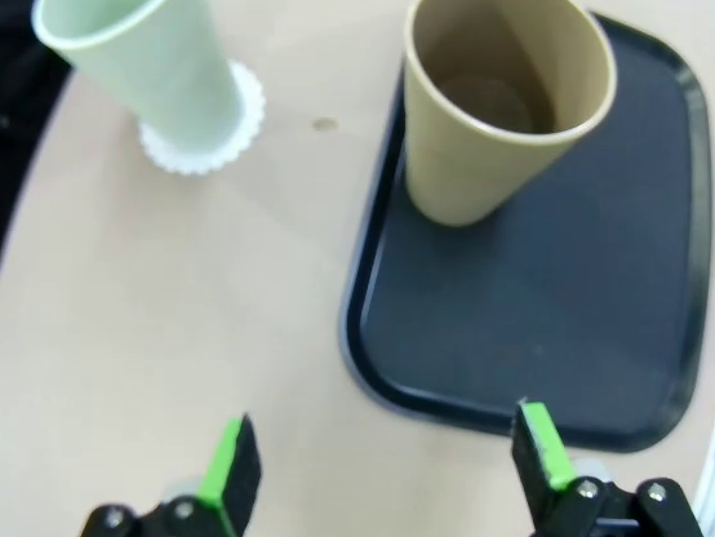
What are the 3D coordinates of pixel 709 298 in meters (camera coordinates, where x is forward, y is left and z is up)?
(0.288, -0.267, -0.023)

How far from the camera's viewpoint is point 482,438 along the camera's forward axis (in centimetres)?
29.0

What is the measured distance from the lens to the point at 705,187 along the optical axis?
30.5 centimetres

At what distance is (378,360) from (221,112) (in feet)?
0.624

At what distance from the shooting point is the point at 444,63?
23.9 cm

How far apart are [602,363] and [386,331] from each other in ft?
0.499

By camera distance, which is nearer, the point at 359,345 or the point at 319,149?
the point at 359,345

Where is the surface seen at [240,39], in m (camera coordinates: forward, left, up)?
(0.342, 0.093, 0.184)

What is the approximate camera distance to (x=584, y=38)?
17.1 centimetres

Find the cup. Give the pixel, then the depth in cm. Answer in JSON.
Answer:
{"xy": [505, 94], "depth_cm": 25.7}

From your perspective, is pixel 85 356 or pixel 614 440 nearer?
pixel 614 440

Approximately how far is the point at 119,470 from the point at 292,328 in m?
0.169

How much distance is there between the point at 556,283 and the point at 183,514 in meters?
0.278

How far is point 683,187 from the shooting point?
12.23 inches

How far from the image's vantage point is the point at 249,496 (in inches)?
4.63

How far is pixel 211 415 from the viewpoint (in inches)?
11.67

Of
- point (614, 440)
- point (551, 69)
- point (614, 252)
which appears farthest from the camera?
point (614, 252)

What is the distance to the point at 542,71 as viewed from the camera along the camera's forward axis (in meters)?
0.215

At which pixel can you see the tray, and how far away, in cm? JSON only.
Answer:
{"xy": [582, 327], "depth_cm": 29.6}
